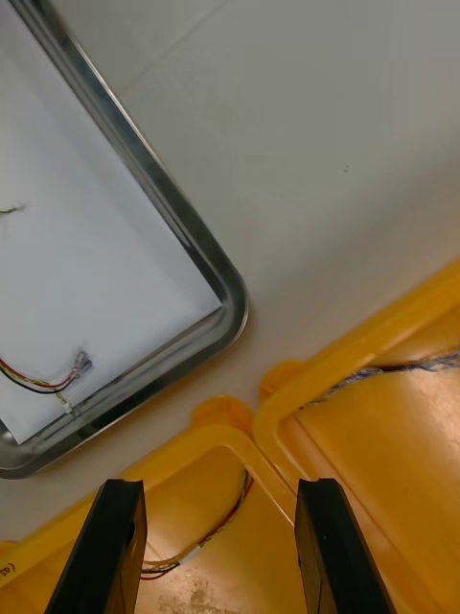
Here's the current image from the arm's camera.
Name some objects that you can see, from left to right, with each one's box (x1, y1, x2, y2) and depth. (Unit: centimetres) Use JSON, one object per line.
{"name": "yellow plastic bin", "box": [0, 398, 306, 614], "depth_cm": 33.0}
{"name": "metal tray", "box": [0, 0, 248, 479], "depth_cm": 27.7}
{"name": "white paper sheet", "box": [0, 0, 220, 443], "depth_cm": 29.0}
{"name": "wire harness", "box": [0, 350, 93, 412], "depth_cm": 30.5}
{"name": "wire harness", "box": [141, 469, 253, 580], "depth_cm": 33.4}
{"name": "black cable", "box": [142, 563, 179, 575], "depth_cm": 33.4}
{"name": "black cable", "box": [142, 566, 178, 577], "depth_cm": 33.3}
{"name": "yellow plastic bin", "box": [254, 261, 460, 614], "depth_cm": 30.2}
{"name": "wire harness", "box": [299, 349, 460, 409], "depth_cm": 28.6}

